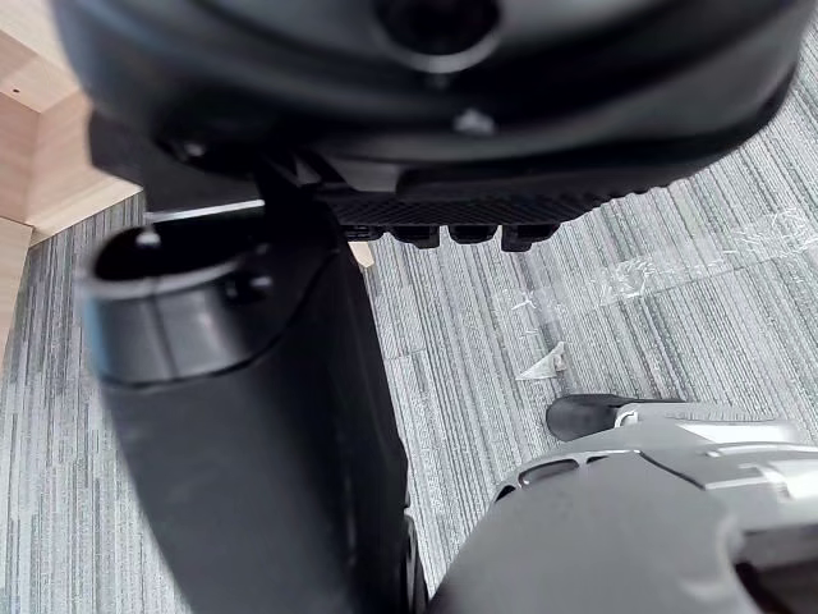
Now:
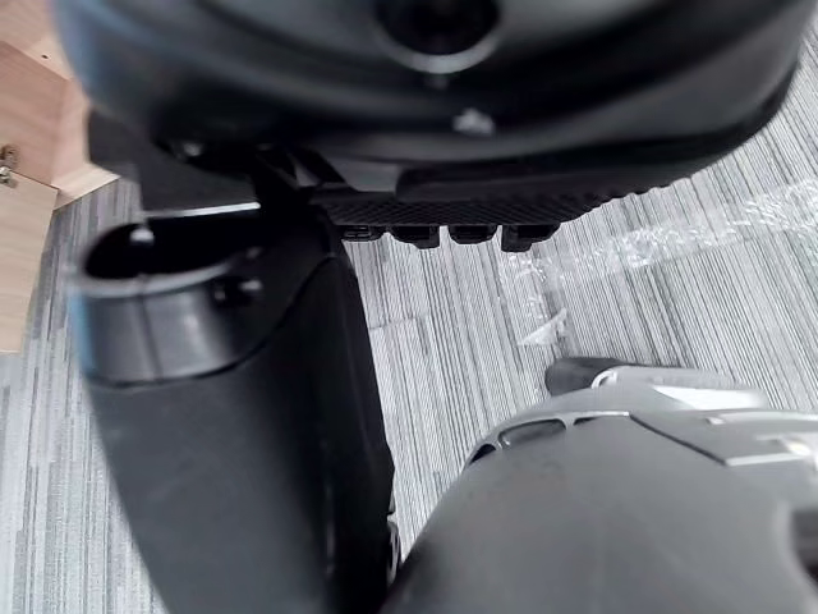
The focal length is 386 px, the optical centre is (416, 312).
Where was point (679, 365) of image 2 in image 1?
[679, 398]
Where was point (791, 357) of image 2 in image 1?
[788, 386]
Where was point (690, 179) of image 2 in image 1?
[678, 210]
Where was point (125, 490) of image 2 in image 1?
on the gripper
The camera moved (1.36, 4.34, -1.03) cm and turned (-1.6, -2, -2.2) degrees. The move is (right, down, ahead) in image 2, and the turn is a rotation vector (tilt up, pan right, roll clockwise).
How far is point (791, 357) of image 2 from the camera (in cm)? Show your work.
Match in image 1: (788, 386)
Lens distortion: small
Without the rotation = (788, 386) rotated by (1.6, 2, 2.2) degrees = (810, 392)
Parallax in y = 392 - 357 = 35 px
Pixels from centre = 392 - 312 = 80 px
Depth = (focal length * move down - pixels from centre * move ahead) / parallax = (386 * 4.34 - 80 * (-1.03)) / 35 = (1675.24 - (-82.4)) / 35 = 1757.64 / 35 = 50.2 cm
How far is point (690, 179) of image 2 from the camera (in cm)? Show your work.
Match in image 1: (678, 210)
Lens distortion: small
Without the rotation = (678, 210) rotated by (1.6, 2, 2.2) degrees = (704, 206)
Parallax in y = 206 - 179 = 27 px
Pixels from centre = 206 - 312 = -106 px
Depth = (focal length * move down - pixels from centre * move ahead) / parallax = (386 * 4.34 - (-106) * (-1.03)) / 27 = (1675.24 - 109.18) / 27 = 1566.06 / 27 = 58.0 cm
